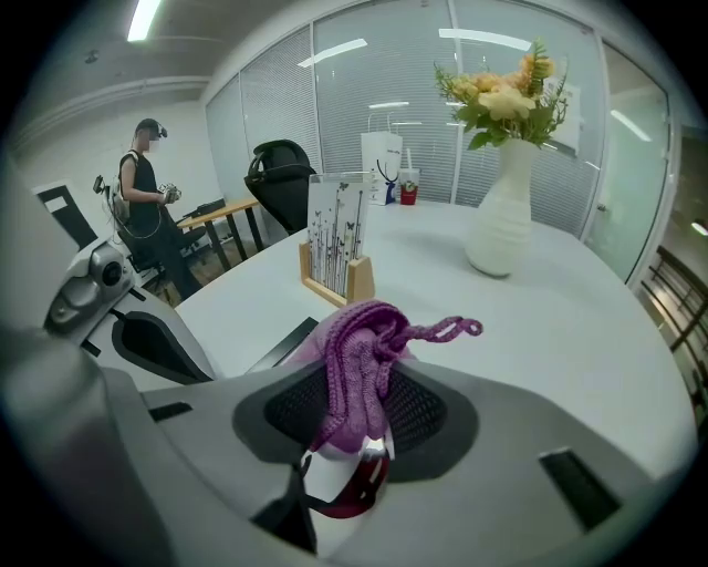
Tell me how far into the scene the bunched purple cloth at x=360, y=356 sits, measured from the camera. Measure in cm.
~9.4cm
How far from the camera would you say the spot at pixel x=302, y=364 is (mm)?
~91mm
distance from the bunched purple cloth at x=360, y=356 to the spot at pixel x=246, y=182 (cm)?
~101.2cm
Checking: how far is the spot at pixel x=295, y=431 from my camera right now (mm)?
~66mm
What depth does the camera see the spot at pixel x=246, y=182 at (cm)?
~71.0cm
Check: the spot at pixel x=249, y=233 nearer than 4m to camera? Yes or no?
Yes
